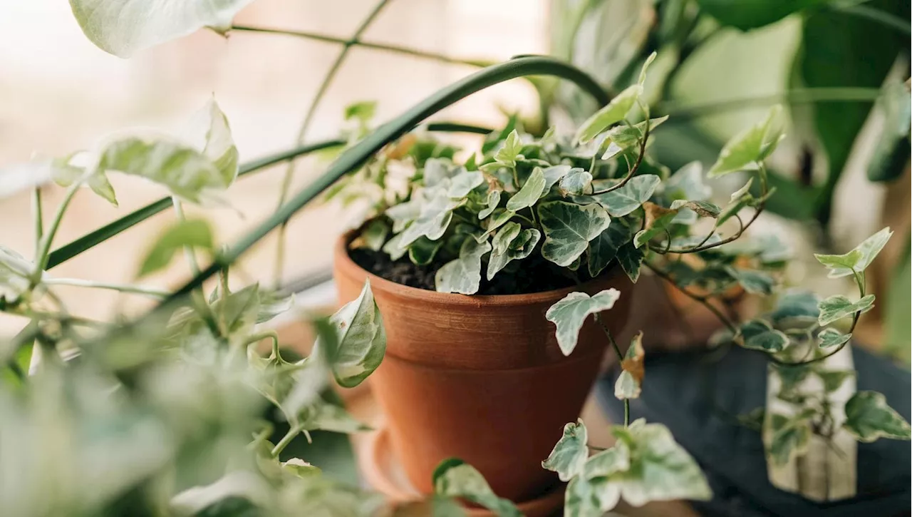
The white-edged leaf located at column 577, row 314 sits 0.334 meters from the camera.
The terracotta pot sits 0.383 meters from the camera.
The variegated ivy leaf located at column 358, row 339 sits 0.333 meters from the camera.
